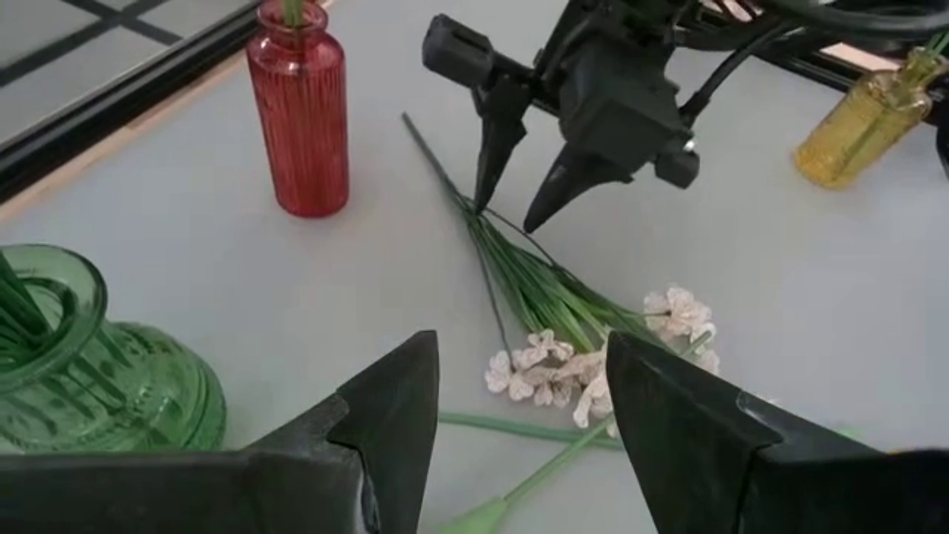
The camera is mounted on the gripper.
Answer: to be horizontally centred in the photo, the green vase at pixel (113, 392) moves right.
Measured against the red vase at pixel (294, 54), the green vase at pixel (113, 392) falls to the left in the image.
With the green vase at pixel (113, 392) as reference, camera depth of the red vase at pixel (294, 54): farther.
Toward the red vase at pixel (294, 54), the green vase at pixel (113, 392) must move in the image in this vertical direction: up.
